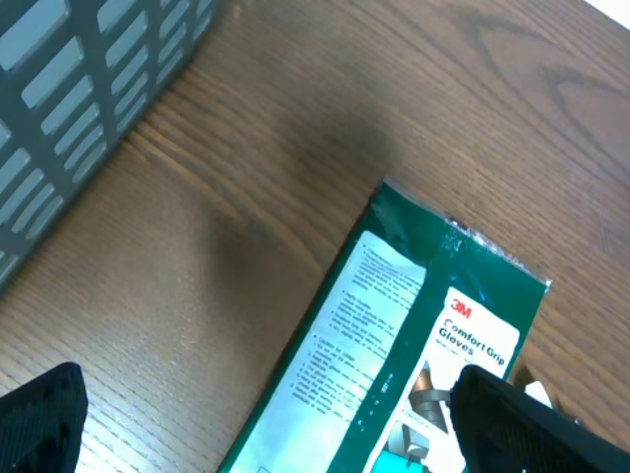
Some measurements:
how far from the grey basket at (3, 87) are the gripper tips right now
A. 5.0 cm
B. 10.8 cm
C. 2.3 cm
B
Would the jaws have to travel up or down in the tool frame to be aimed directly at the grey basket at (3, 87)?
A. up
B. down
A
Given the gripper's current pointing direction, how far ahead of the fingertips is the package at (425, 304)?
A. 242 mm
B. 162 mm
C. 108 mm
B
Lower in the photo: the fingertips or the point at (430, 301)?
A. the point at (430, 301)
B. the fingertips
B
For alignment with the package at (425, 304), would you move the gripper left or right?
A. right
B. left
A
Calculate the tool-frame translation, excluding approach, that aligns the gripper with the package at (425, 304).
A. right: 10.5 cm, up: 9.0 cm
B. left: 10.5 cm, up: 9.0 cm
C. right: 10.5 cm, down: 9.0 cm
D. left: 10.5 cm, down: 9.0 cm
C
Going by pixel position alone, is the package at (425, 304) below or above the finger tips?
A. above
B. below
A
